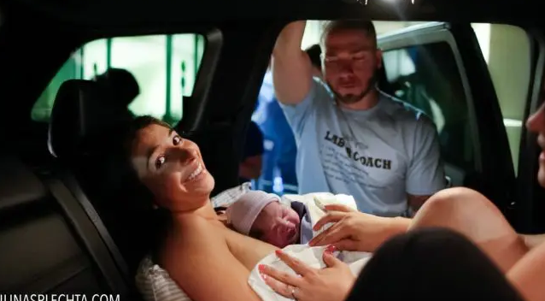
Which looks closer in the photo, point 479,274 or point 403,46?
point 479,274

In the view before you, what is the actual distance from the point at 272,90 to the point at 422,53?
0.66 metres

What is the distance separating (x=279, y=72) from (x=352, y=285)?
2.86ft

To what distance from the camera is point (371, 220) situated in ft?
3.77

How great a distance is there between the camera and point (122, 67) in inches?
46.8

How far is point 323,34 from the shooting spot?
4.74 feet

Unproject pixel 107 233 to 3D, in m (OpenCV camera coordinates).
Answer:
(-0.29, 0.15, 1.08)

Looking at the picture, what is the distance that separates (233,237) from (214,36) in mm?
437

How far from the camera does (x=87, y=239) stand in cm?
105

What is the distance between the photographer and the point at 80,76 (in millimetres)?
1113

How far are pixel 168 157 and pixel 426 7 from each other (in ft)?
1.92

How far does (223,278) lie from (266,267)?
80 millimetres

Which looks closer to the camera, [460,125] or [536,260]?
[536,260]

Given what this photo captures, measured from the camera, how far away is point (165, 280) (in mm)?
1055

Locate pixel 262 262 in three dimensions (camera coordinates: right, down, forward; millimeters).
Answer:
(-17, 197, 1075)

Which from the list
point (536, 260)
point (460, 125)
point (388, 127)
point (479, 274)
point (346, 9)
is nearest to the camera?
point (479, 274)

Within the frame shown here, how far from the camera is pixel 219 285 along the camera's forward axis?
1.02 meters

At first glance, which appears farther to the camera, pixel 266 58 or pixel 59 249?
pixel 266 58

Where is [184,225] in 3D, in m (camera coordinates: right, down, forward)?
(-0.16, 0.13, 1.10)

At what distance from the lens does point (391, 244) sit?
2.19ft

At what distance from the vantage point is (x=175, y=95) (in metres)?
1.34

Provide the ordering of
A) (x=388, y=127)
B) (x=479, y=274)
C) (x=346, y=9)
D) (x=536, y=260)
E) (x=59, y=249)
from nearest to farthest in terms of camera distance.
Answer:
1. (x=479, y=274)
2. (x=536, y=260)
3. (x=59, y=249)
4. (x=346, y=9)
5. (x=388, y=127)

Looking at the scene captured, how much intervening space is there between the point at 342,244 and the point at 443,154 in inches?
28.7
